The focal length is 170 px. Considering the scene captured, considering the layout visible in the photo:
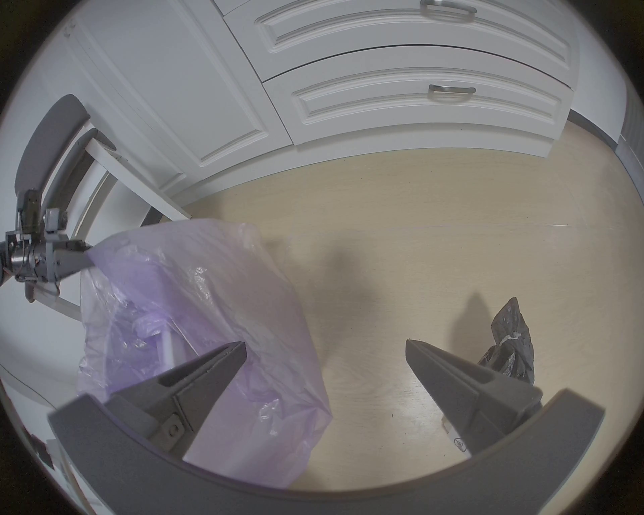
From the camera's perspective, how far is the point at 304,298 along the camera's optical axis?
0.32 m

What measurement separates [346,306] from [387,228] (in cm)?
16.7

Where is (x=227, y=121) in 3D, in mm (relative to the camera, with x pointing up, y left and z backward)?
(360, 248, -350)

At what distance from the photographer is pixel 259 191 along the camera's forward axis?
0.52 m

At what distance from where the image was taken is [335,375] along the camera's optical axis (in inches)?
9.55

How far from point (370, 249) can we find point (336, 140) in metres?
0.31

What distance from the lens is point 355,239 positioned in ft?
1.10

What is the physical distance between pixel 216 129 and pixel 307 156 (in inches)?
10.80

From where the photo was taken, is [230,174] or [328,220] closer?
[328,220]

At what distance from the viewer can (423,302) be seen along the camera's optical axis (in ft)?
0.81

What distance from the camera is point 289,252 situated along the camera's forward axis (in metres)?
0.37

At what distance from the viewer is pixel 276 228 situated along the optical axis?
1.376 ft

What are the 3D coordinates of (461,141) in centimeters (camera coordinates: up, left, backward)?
(30.6, -36.9, -32.7)

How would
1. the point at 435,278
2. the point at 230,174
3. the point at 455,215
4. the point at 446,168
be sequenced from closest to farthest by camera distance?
the point at 435,278, the point at 455,215, the point at 446,168, the point at 230,174

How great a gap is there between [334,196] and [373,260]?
0.625ft

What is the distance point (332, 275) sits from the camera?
31.9cm

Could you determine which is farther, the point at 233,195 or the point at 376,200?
the point at 233,195

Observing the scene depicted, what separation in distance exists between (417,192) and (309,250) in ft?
0.87

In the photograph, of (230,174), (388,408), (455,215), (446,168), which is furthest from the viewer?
(230,174)

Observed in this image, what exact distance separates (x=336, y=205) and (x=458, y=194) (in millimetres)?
274

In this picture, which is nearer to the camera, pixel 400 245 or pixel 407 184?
pixel 400 245

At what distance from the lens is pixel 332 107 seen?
0.32 meters

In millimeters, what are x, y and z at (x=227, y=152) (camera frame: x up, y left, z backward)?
(325, 290, -444)
